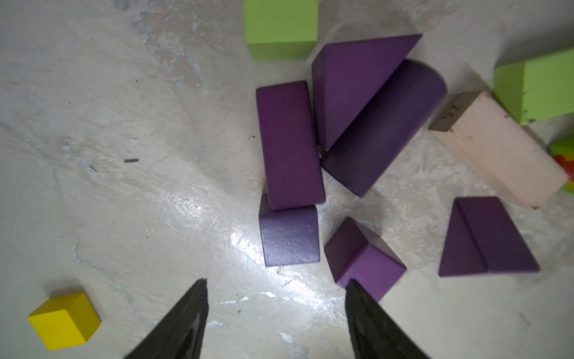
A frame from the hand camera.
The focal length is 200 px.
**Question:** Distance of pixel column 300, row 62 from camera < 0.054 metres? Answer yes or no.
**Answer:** No

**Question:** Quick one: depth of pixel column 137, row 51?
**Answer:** 0.110 metres

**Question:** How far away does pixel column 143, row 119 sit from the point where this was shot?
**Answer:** 0.119 metres

